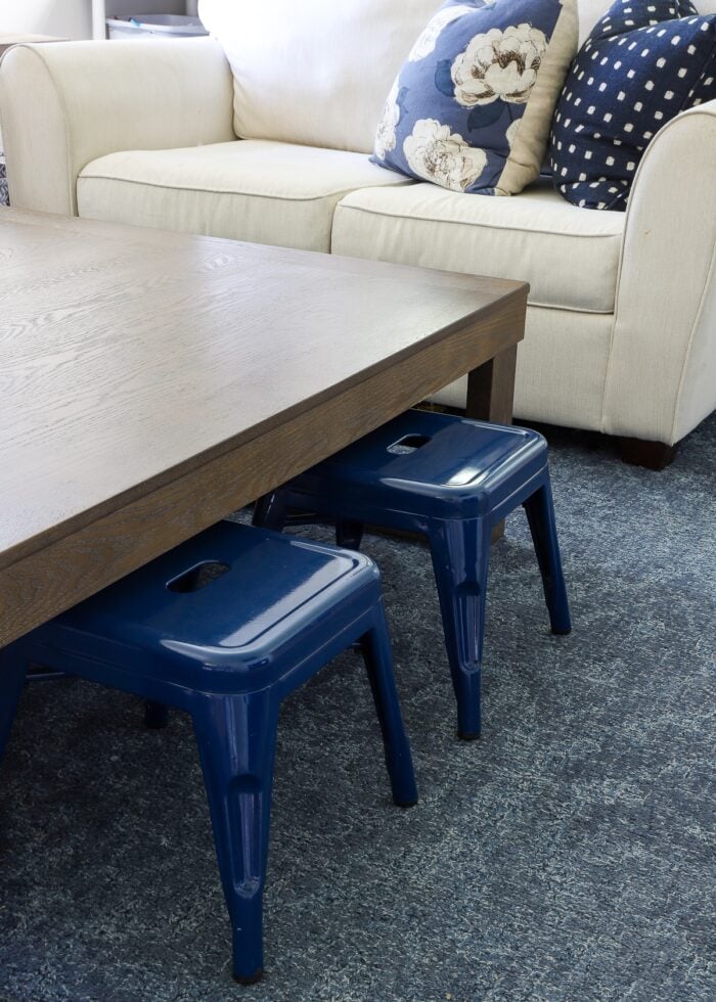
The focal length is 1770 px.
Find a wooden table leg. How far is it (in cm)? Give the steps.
Position in the image: (492, 398)
Edge pixels: (492, 541), (496, 355)
Apparent size = sqrt((496 - 492)^2 + (541 - 355)^2) = 186 px
Actual size: about 24.6 cm
Depth = focal length * actual size / apparent size = 1770 * 24.6 / 186 = 234.1 cm
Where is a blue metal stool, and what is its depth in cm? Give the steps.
Position in the image: (441, 508)
Edge pixels: (355, 444), (570, 628)
Apparent size = sqrt((570 - 355)^2 + (628 - 444)^2) = 283 px
Actual size: about 33.1 cm
Depth = focal length * actual size / apparent size = 1770 * 33.1 / 283 = 207.0 cm
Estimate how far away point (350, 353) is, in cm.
199.0
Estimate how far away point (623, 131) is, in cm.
275.9
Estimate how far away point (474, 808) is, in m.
1.972
